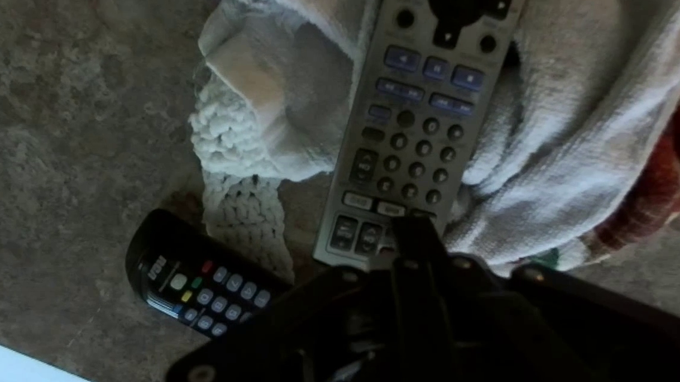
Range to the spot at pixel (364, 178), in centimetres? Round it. 17 centimetres.
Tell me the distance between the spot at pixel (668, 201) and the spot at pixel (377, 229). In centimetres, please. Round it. approx 12 centimetres
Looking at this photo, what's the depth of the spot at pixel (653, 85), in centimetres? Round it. 16 centimetres, roughly.
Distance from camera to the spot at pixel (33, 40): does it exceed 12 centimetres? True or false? true
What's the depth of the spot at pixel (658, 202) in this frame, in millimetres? Estimated at 177 millimetres.
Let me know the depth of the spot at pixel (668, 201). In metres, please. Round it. It's about 0.18 metres away.
